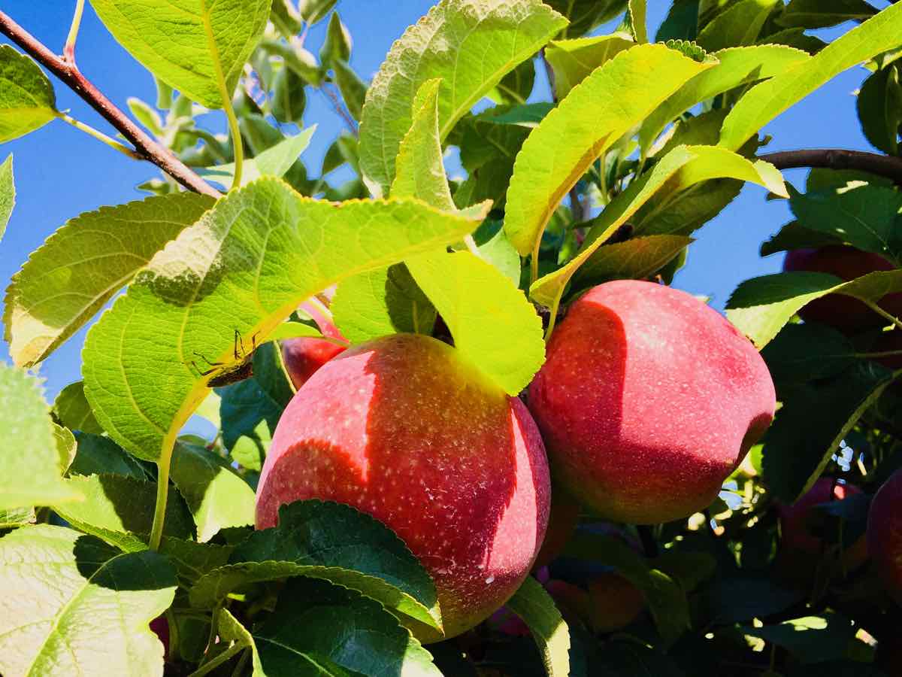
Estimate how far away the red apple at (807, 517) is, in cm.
42.8
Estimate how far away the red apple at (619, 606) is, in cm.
38.4
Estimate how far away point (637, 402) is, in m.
0.208
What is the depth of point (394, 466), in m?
0.175
